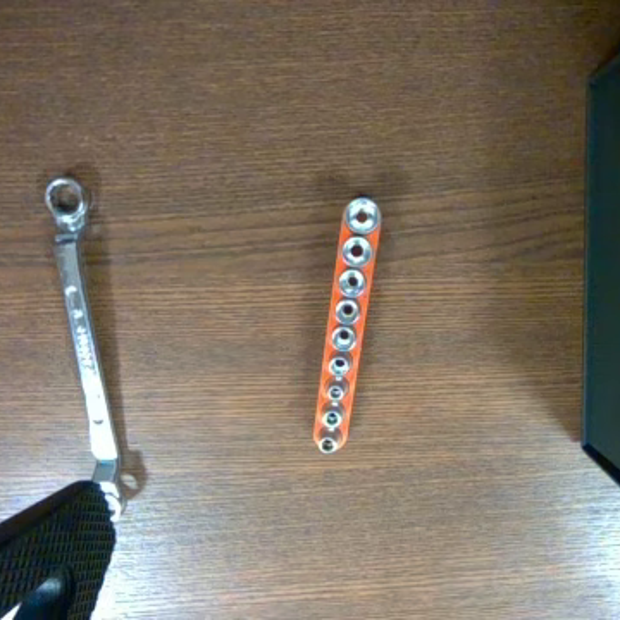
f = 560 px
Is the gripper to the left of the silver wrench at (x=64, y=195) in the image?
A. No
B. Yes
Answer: A
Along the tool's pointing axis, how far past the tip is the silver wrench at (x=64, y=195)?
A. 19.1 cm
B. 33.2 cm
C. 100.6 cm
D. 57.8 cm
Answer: A
